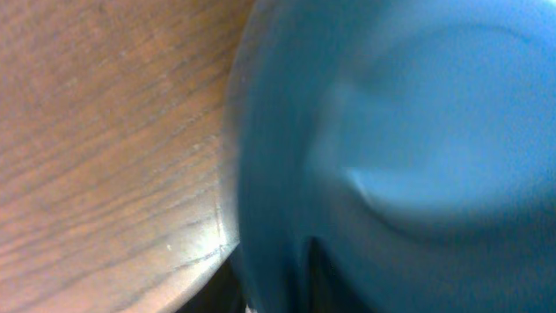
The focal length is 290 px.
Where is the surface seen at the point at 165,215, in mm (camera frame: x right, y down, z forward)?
(-54, 28, 136)

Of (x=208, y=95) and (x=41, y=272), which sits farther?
(x=41, y=272)

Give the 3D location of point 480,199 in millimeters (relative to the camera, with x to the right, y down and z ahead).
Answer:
(84, 18, 117)

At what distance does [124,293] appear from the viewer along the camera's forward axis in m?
0.147

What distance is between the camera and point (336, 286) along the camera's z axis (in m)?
0.063

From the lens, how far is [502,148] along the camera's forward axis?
0.112 m

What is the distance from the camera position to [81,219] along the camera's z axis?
139 millimetres

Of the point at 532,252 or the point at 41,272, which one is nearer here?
the point at 532,252

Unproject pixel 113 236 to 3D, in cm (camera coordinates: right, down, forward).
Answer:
(-8.1, 3.9, 14.0)

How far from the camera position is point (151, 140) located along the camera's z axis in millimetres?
128

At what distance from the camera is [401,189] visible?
11.8 centimetres

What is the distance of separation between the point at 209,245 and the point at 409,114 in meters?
0.107

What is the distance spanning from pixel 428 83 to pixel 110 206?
0.150m

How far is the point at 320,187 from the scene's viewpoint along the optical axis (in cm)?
11.9

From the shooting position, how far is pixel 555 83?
4.14 inches

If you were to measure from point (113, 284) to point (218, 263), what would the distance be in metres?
0.058

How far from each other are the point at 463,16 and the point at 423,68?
22 mm

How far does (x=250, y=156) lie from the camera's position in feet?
0.394

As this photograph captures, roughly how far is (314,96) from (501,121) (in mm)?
73

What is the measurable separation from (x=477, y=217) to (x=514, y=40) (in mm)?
69

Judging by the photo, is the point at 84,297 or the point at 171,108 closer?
the point at 171,108
